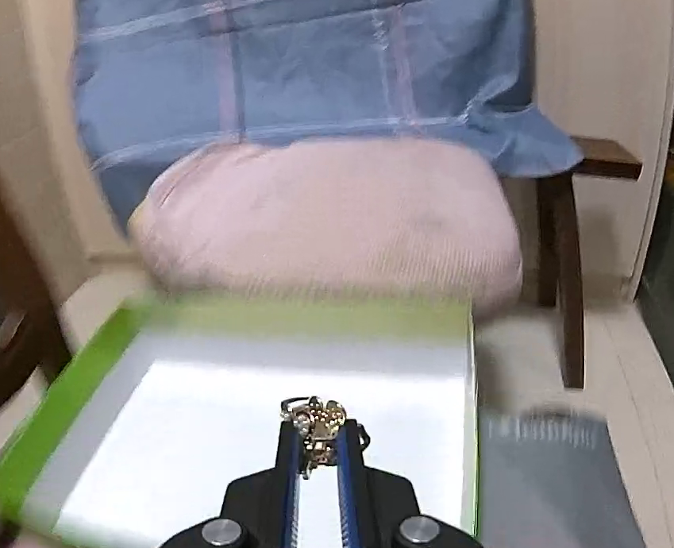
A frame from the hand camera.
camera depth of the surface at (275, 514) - 3.2 in
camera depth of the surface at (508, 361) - 38.9 in
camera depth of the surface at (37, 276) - 13.1 in
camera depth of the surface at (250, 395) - 14.3 in
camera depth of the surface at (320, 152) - 24.3 in
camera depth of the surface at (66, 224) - 49.3 in
